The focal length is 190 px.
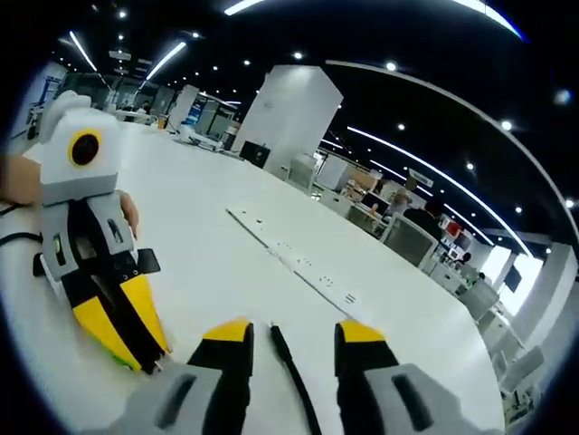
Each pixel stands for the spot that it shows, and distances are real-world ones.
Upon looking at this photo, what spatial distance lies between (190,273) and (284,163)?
2.90 metres

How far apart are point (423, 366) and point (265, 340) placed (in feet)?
0.70

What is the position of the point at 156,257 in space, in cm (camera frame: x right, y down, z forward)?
(-13.0, 2.6, 14.9)

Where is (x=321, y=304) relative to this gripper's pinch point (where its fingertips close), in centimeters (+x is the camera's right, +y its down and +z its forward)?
(2.4, 3.1, 8.2)

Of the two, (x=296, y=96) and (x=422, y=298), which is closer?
(x=422, y=298)

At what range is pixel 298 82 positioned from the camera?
2.30 meters

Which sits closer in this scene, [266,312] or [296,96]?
[266,312]

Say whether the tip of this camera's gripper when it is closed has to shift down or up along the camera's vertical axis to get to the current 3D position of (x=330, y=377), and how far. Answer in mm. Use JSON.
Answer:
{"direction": "down", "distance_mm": 65}

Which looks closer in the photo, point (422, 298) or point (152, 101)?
point (422, 298)

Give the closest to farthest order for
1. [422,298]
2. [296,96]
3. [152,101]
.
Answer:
[422,298] → [296,96] → [152,101]

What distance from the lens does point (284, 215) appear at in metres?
0.45

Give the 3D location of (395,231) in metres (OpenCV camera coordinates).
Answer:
(0.809, 0.007, 1.328)

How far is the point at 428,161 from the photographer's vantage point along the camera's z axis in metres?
3.64

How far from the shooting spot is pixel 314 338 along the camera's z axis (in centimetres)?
15.7

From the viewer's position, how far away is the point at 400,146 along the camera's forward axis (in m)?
3.84

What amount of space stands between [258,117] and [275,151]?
78.4 cm

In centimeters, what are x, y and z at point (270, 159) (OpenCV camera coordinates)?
(-30.9, -103.3, 261.8)

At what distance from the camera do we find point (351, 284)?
11.38 inches

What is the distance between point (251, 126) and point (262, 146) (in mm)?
698

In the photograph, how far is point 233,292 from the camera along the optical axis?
167 millimetres

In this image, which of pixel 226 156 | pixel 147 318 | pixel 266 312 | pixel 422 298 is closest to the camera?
pixel 147 318

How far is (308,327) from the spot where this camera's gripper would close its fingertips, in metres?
0.06

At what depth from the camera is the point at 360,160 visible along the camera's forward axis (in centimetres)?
510.7

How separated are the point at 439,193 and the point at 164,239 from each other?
21.509 ft

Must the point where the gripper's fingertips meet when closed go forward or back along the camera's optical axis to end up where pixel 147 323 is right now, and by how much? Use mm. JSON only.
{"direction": "back", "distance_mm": 53}

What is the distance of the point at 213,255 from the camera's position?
0.20 metres

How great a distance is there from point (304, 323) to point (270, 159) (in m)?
2.72
